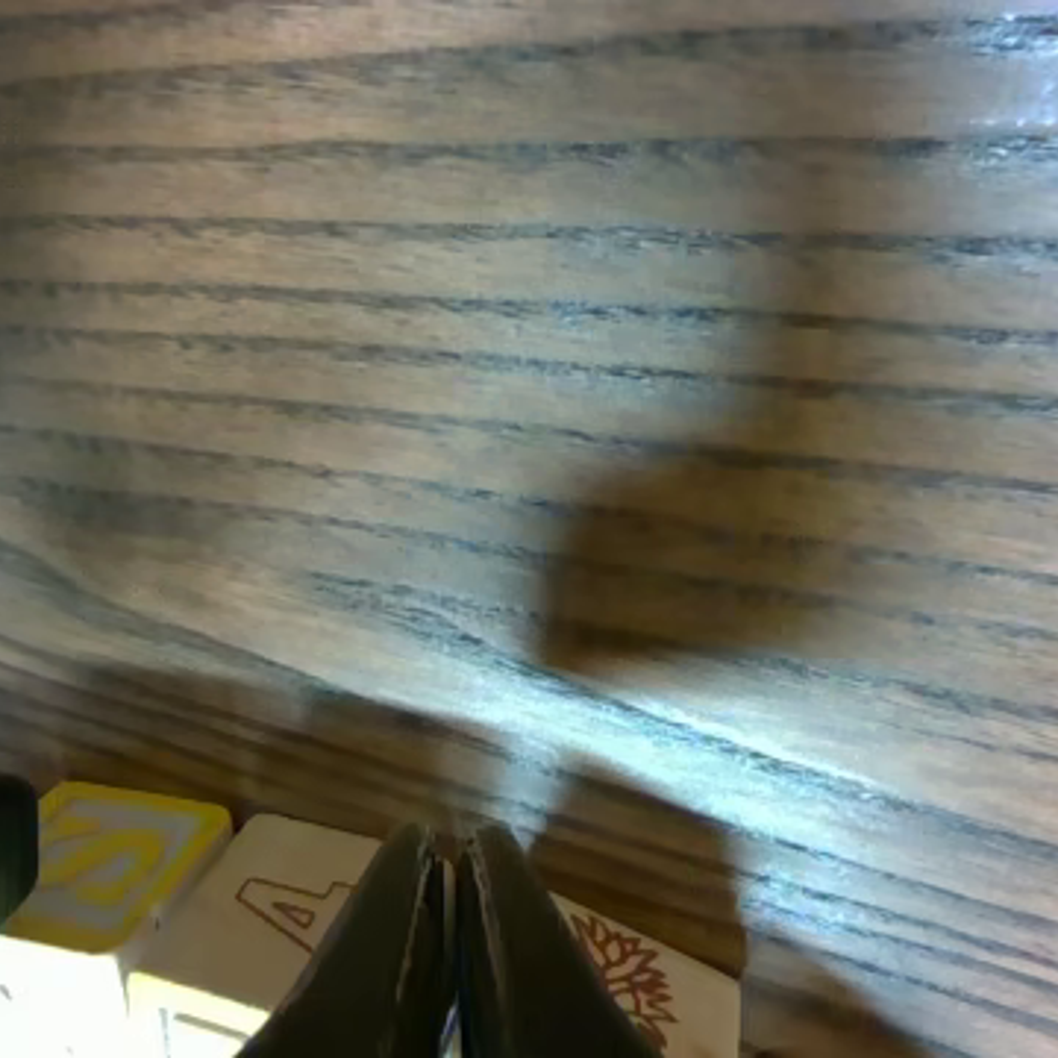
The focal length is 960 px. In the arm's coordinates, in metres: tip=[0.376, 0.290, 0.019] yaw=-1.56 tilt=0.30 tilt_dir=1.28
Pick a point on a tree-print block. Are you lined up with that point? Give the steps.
Tree-print block: at (653, 974)
Going straight down, the gripper lands at: (499, 748)
Offset right in the picture: about 0.021 m
Offset up in the picture: about -0.024 m
Picture right, in the arm's axes = (cos(yaw), sin(yaw)) = (cos(-1.56), sin(-1.56)) = (0.011, -1.000)
Picture up, in the arm's axes = (-sin(yaw), cos(yaw)) = (1.000, 0.011)
Move = offset right * picture right + offset up * picture up = 0.021 * (0.011, -1.000) + (-0.024) * (1.000, 0.011) = (-0.024, -0.021) m
Target = tip + move = (0.376, 0.290) + (-0.024, -0.021) = (0.352, 0.269) m
Distance to move = sqrt((-0.024)^2 + (-0.021)^2) = 0.032 m
Lined up (within 0.02 m)? 0.032 >= 0.02, so no
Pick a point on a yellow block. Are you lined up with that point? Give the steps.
Yellow block: at (124, 853)
Going straight down, the gripper lands at: (499, 748)
Offset right in the picture: about -0.046 m
Offset up in the picture: about -0.017 m
Picture right, in the arm's axes = (cos(yaw), sin(yaw)) = (cos(-1.56), sin(-1.56)) = (0.011, -1.000)
Picture up, in the arm's axes = (-sin(yaw), cos(yaw)) = (1.000, 0.011)
Move = offset right * picture right + offset up * picture up = -0.046 * (0.011, -1.000) + (-0.017) * (1.000, 0.011) = (-0.018, 0.046) m
Target = tip + move = (0.376, 0.290) + (-0.018, 0.046) = (0.358, 0.336) m
Distance to move = sqrt((-0.018)^2 + 0.046^2) = 0.049 m
Lined up (within 0.02 m)? 0.049 >= 0.02, so no
